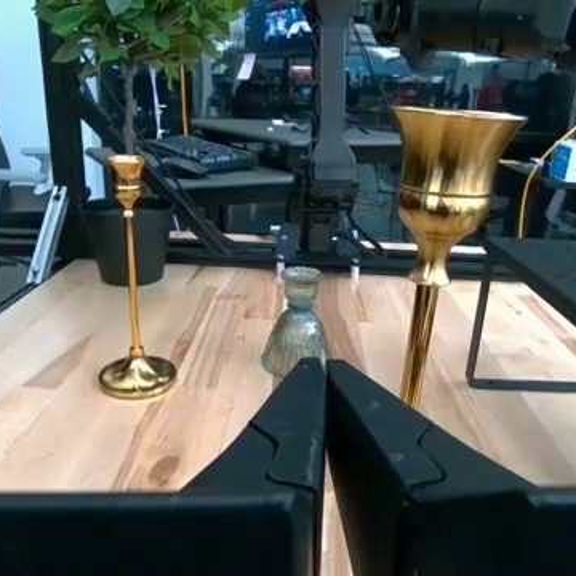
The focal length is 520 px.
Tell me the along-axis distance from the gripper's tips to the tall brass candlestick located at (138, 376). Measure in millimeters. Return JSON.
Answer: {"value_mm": 298}
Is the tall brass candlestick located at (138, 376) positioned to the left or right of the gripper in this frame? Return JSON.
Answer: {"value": "left"}
